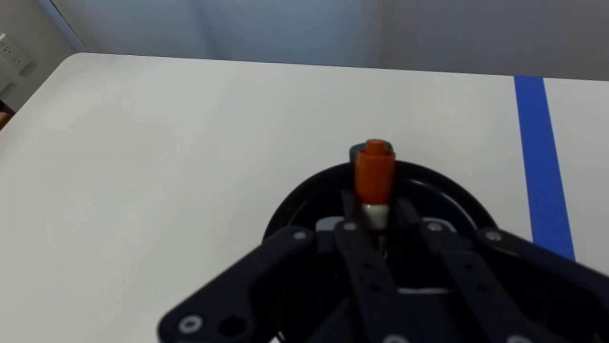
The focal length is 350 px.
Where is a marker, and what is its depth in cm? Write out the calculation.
Position in the image: (375, 176)
Opposite edges: (374, 139), (374, 229)
Span in the image = 229 - 139 = 90 px
Real span: about 4.0 cm
Distance = focal length * real span / span in the image = 350 * 4.0 / 90 = 15.6 cm
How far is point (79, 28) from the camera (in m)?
1.311
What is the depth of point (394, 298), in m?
0.084
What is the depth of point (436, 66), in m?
1.066
